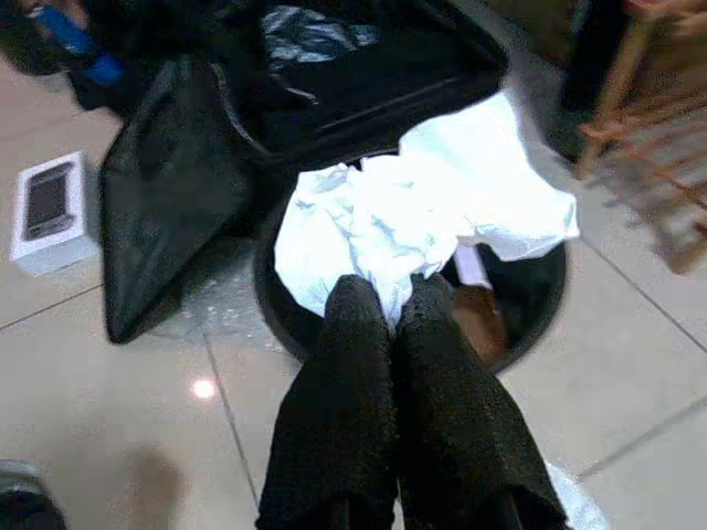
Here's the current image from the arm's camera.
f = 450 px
Prompt: What's the camera depth reading for the crumpled white tissue @ [425, 215]? A rough figure will do.
Response: 11 centimeters.

Prompt: So is the spot at pixel [224, 488] further from the camera than 100 centimeters, would you say?
Response: Nope.

Prompt: Which is at less depth: the spot at pixel [103, 189] or the spot at pixel [230, 186]?
Response: The spot at pixel [230, 186].

Prompt: The spot at pixel [253, 433] is less than 140 centimeters from camera, true?
Response: Yep.

Prompt: How far away does the spot at pixel [200, 511] sit from the point where this was shot? A rough figure will do.
Response: 51 centimeters.

Prompt: What's the camera depth reading for the spot at pixel [457, 224]? A rough figure will do.
Response: 11 centimeters.

